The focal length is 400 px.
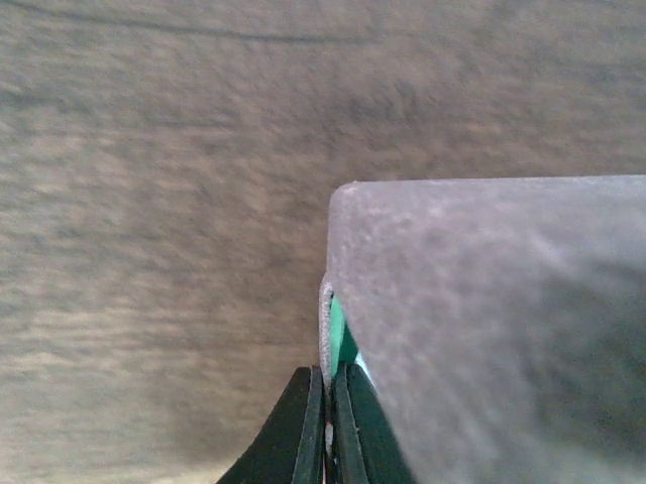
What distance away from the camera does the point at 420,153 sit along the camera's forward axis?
0.10m

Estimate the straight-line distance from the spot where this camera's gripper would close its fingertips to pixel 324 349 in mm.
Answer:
10

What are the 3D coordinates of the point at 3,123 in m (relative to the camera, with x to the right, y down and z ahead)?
(-0.075, -0.028, 0.090)

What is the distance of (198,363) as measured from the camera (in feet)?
0.32

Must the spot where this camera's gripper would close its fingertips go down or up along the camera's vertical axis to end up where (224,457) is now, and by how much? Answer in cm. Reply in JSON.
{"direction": "down", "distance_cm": 1.8}

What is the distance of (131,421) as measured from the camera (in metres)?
0.10

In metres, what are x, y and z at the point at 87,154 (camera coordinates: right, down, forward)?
(-0.056, -0.021, 0.092)

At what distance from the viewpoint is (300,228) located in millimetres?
98

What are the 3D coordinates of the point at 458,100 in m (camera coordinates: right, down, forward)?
(0.034, -0.037, 0.100)

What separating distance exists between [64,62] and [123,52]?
0.01 metres

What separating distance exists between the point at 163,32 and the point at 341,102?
0.04 metres

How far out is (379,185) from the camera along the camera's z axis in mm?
104

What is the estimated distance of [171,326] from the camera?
96mm

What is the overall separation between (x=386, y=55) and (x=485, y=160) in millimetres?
37

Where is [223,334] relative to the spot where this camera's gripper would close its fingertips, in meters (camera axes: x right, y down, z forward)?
(-0.026, -0.013, 0.002)

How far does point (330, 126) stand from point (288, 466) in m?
0.07

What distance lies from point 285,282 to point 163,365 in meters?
0.04

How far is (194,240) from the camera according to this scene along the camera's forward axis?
0.10 m

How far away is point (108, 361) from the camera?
95mm

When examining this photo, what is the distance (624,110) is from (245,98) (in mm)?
100

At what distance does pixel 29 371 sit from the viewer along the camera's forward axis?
0.09 m

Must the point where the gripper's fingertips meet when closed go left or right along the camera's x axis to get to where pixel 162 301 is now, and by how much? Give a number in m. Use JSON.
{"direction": "left", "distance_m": 0.040}
